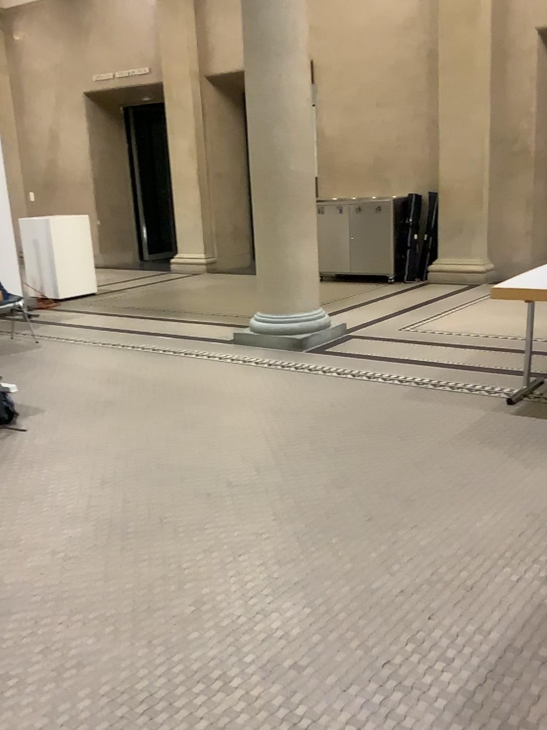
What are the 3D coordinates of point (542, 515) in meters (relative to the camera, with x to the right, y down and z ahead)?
(1.13, 0.63, 3.39)

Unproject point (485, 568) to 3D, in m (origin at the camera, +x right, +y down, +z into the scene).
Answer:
(0.79, 0.75, 2.98)

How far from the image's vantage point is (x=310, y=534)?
3.35 meters

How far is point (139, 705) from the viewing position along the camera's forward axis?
232 cm

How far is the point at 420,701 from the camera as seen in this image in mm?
2268

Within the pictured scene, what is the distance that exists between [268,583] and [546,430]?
2.11m

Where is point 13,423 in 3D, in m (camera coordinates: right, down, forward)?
(-1.60, 0.36, 4.97)

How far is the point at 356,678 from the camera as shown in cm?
239

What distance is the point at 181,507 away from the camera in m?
3.68

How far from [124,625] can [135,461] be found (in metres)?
1.59

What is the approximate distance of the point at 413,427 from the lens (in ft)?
15.0

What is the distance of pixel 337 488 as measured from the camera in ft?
12.5

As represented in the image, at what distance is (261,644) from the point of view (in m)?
2.59

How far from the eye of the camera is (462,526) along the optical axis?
334 centimetres
